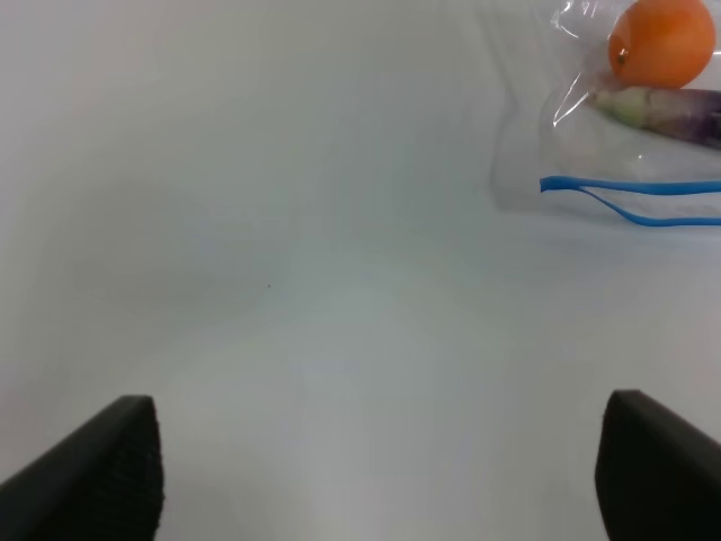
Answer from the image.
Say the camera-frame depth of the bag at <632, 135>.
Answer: Relative to the camera, the bag at <632, 135> sits at a depth of 19.6 in.
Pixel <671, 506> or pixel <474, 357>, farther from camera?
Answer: Between pixel <671, 506> and pixel <474, 357>, the greater distance from the camera belongs to pixel <474, 357>.
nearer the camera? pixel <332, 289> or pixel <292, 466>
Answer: Of pixel <332, 289> and pixel <292, 466>, the lower depth value goes to pixel <292, 466>.
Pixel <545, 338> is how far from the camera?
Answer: Measured from the camera, pixel <545, 338> is 17.0 in away.
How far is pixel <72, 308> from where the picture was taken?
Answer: The range from the camera to pixel <72, 308> is 16.7 in.
